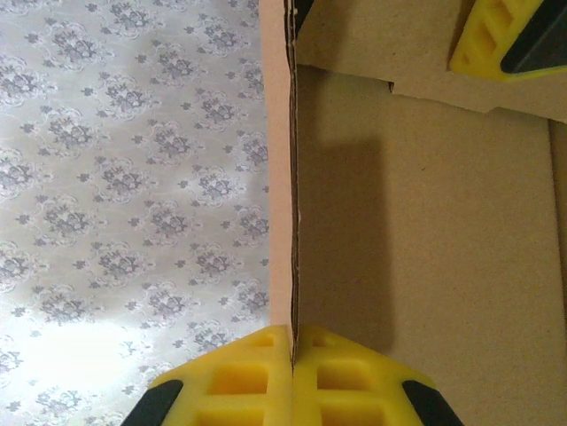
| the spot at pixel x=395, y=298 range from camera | 13.8 centimetres |
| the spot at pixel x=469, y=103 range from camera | 14.8 centimetres |
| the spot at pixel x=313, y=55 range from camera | 12.5 centimetres |
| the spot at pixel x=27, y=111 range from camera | 44.0 centimetres |
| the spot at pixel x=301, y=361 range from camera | 7.1 centimetres |
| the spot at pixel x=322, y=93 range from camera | 13.1 centimetres |
